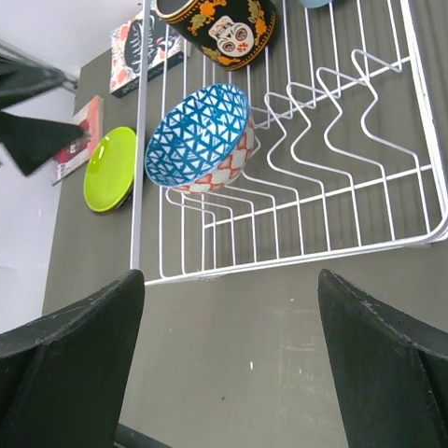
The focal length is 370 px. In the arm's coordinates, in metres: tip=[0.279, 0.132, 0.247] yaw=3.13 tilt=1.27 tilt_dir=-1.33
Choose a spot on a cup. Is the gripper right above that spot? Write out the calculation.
Cup: pixel (231, 30)
Spot straight below the gripper: (398, 312)
Error right in the picture ≈ -0.120 m
Error up in the picture ≈ 0.320 m
Picture right, in the arm's axes = (cos(yaw), sin(yaw)) = (cos(3.13), sin(3.13)) = (-1.000, 0.012)
Picture up, in the arm's axes = (-sin(yaw), cos(yaw)) = (-0.012, -1.000)
Move = error right × picture right + error up × picture up = -0.120 × (-1.000, 0.012) + 0.320 × (-0.012, -1.000) = (0.116, -0.321) m
New position = tip + move = (0.279, 0.132) + (0.116, -0.321) = (0.395, -0.189) m
Distance to move = √(0.116² + (-0.321)²) = 0.341 m
Lined up (within 0.02 m)? 0.341 ≥ 0.02, so no
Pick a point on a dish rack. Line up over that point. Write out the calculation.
Dish rack: pixel (343, 179)
Spot straight below the gripper: (398, 312)
Error right in the picture ≈ -0.037 m
Error up in the picture ≈ 0.136 m
Picture right, in the arm's axes = (cos(yaw), sin(yaw)) = (cos(3.13), sin(3.13)) = (-1.000, 0.012)
Picture up, in the arm's axes = (-sin(yaw), cos(yaw)) = (-0.012, -1.000)
Move = error right × picture right + error up × picture up = -0.037 × (-1.000, 0.012) + 0.136 × (-0.012, -1.000) = (0.035, -0.136) m
New position = tip + move = (0.279, 0.132) + (0.035, -0.136) = (0.314, -0.004) m
Distance to move = √(0.035² + (-0.136)²) = 0.140 m
Lined up before the move (within 0.02 m)? 0.140 ≥ 0.02, so no
